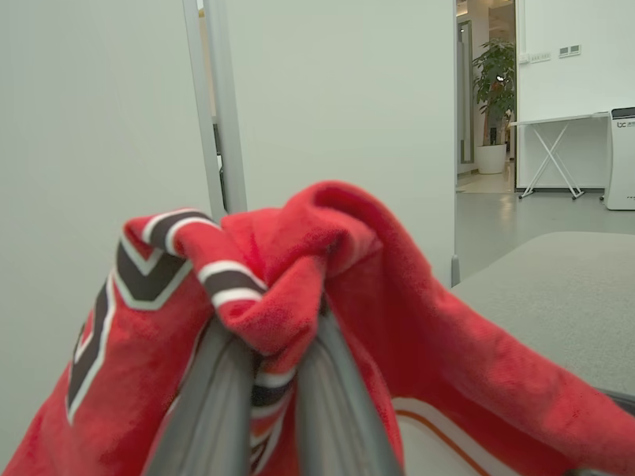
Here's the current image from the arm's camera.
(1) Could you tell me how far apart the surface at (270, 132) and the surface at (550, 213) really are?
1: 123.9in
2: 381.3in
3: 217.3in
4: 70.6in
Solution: 1
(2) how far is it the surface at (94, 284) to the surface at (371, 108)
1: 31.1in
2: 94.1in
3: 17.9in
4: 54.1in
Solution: 1
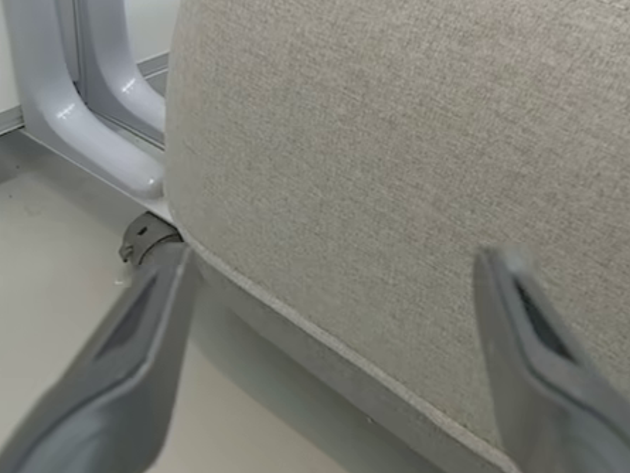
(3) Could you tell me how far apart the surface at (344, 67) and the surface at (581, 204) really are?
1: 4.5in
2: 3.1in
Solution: 1
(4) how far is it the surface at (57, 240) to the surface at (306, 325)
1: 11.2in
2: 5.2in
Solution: 1
